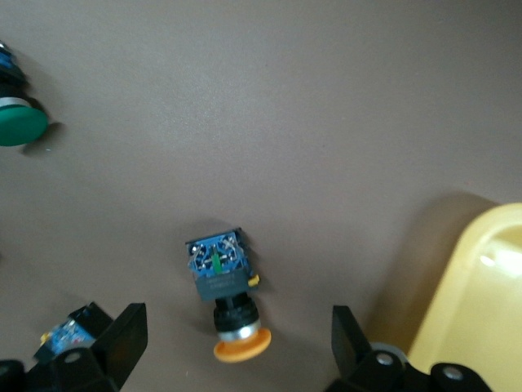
My fingers vs the yellow tray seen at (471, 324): how far apart, left to right? [centimetres]
15.5 cm to the right
What's the along-axis gap between the gripper tips and the yellow tray? [centimetres]
4.6 cm
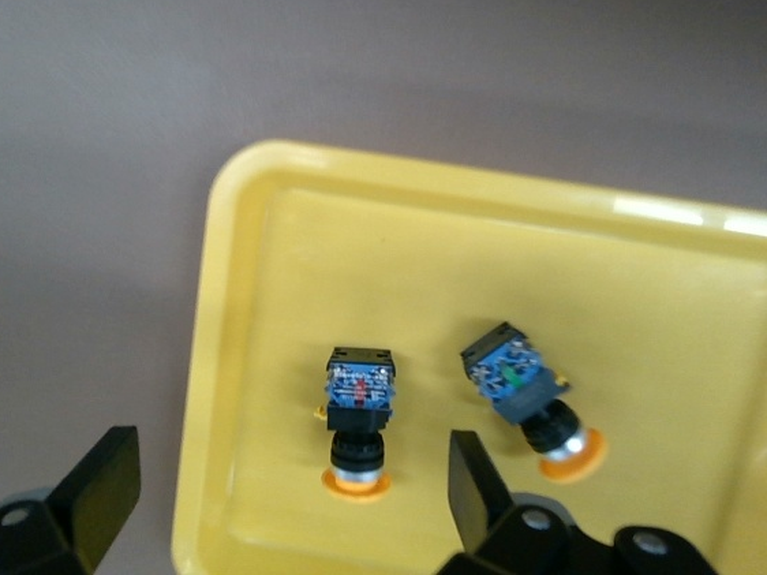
My fingers vs the yellow tray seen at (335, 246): how far apart, left to right? [centimetres]
1.3 cm to the right
What's the along-axis gap between the gripper tips and the yellow tray? [centimetres]
13.3 cm
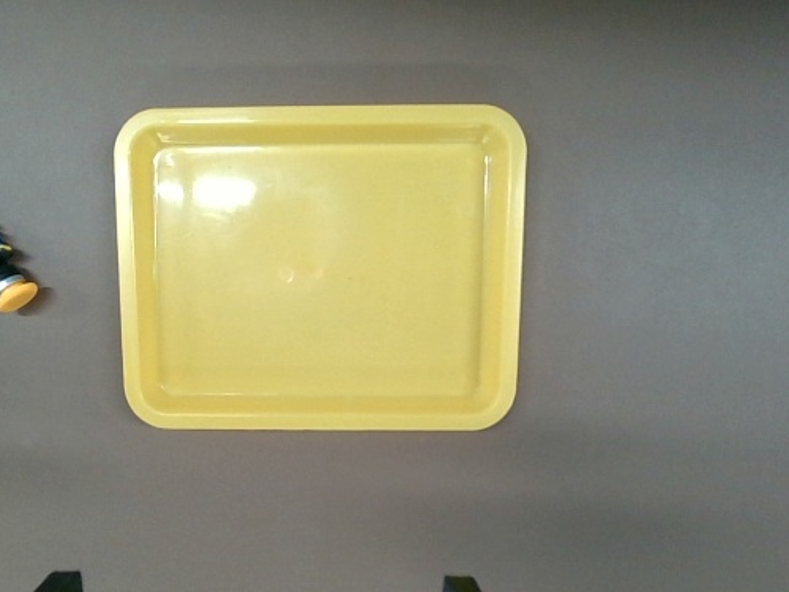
My fingers vs the yellow tray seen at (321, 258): how far apart, left to right? [centimetres]
2.5 cm to the right
What's the along-axis gap between the gripper tips and the yellow tray? [centimetres]
38.4 cm
